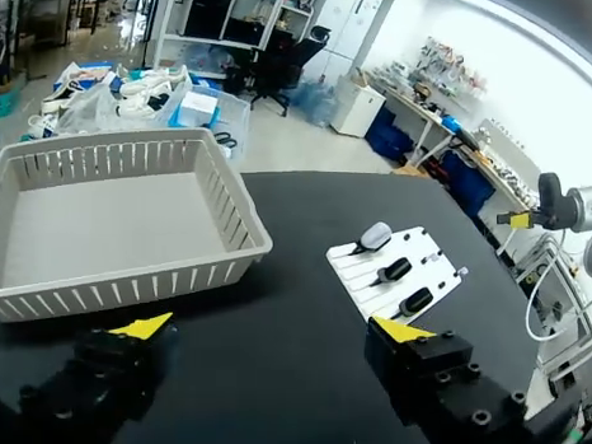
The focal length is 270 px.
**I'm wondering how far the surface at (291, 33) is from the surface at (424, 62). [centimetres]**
~187.9 centimetres

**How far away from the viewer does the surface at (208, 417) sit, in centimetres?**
~19.2 centimetres

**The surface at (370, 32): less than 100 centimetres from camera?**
No

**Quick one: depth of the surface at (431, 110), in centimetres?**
~289.6 centimetres

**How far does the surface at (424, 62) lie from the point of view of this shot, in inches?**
~115.8 inches

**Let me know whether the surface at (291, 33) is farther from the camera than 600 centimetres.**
No

